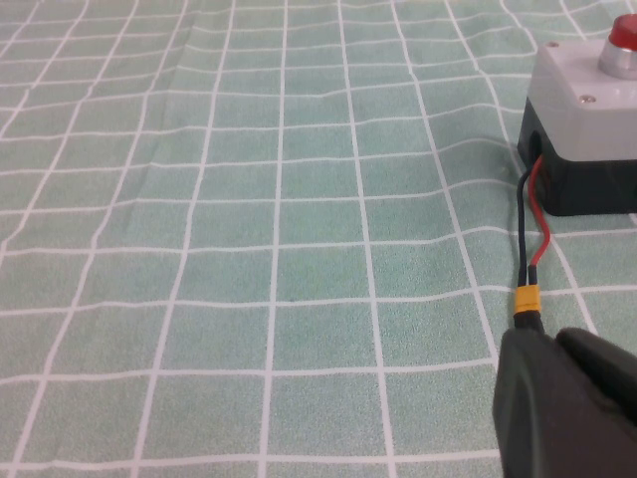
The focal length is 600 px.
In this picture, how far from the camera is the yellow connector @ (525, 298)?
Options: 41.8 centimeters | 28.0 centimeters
28.0 centimeters
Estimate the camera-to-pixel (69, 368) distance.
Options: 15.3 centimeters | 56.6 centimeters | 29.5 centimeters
29.5 centimeters
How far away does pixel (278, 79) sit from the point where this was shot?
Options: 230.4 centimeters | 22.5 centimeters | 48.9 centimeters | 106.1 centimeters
48.9 centimeters
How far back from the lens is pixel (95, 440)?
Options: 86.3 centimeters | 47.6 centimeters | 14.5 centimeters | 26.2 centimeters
26.2 centimeters
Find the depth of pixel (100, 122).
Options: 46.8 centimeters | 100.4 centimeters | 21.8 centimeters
46.8 centimeters
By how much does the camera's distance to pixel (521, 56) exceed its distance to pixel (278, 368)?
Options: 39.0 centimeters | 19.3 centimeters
19.3 centimeters
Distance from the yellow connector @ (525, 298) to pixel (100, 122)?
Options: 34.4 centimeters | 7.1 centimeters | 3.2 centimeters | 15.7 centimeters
34.4 centimeters
